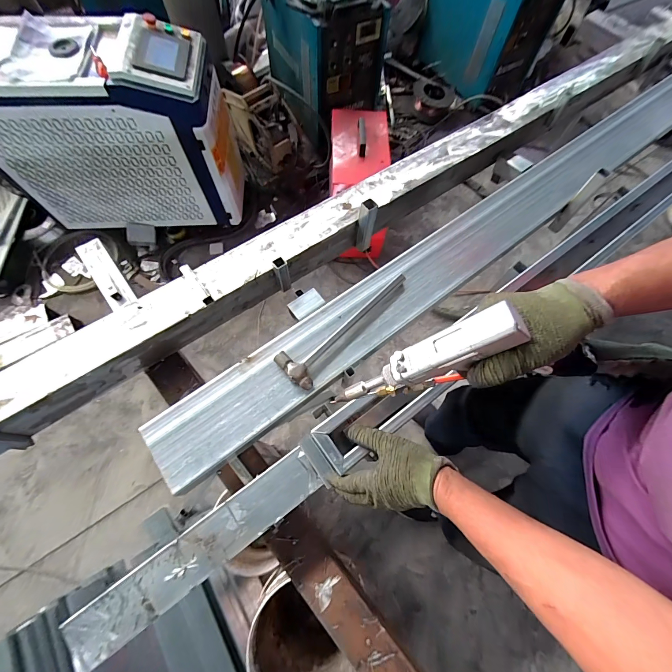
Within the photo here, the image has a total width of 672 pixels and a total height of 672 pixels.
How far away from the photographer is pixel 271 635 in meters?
0.894

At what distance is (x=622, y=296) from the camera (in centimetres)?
30.4

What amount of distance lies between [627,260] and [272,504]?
59.1cm

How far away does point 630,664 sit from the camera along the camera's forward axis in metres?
0.231

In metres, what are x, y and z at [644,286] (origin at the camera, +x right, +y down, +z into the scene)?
(0.295, -0.048, 0.305)

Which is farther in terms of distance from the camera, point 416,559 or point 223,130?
point 223,130

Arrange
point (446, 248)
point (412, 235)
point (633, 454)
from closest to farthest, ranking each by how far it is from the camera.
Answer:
point (633, 454)
point (446, 248)
point (412, 235)

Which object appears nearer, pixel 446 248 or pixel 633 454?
pixel 633 454

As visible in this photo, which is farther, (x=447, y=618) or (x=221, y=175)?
(x=221, y=175)

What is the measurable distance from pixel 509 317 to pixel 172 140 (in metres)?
1.301

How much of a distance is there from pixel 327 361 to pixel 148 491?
99.7 cm

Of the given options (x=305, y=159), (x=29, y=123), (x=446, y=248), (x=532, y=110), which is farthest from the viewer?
(x=305, y=159)

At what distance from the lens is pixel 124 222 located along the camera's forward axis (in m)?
1.449

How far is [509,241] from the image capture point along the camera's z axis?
0.826 metres

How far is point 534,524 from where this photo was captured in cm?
34.5

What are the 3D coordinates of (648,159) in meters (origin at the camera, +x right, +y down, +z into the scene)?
(1.716, -0.967, 1.749)

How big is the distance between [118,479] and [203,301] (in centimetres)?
98.1

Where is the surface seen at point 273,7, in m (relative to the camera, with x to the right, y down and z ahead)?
(-0.290, -1.529, 1.481)

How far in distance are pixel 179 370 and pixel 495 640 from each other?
1.367 m

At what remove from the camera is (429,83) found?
6.382 feet

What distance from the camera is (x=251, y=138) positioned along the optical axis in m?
1.560

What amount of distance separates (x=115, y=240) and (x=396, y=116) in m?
1.731

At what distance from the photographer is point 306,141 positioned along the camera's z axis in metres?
1.816
